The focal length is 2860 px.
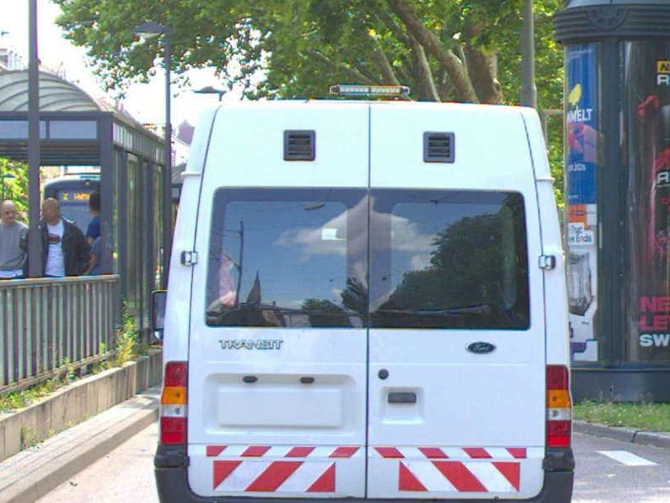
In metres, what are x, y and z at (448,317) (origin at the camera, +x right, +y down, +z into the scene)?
(0.60, 0.35, 15.20)

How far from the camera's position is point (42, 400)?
22.1m

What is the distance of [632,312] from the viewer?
30.9 metres

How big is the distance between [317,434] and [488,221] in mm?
2867

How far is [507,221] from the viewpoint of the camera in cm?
1521

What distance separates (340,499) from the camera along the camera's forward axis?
12562mm

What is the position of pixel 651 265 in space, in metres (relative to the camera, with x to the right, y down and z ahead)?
(3.42, 0.15, 30.86)

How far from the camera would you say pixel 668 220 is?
101ft

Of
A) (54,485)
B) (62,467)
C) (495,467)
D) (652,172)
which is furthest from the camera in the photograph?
(652,172)

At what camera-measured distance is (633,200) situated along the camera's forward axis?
30.9 metres

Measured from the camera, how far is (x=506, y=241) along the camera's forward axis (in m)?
15.3

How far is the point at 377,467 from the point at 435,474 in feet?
0.86

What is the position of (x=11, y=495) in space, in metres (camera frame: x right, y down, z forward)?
(-2.04, 1.52, 18.16)

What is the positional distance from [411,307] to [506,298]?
0.52 metres

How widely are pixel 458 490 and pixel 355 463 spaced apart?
470 millimetres

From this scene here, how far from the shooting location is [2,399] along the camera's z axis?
20176mm

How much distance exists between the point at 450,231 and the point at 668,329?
628 inches

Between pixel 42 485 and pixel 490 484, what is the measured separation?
673 centimetres

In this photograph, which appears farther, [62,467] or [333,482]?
[62,467]

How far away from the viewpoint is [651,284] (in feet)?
101

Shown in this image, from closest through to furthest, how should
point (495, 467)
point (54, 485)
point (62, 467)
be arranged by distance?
point (495, 467) < point (54, 485) < point (62, 467)

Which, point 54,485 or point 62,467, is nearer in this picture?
point 54,485
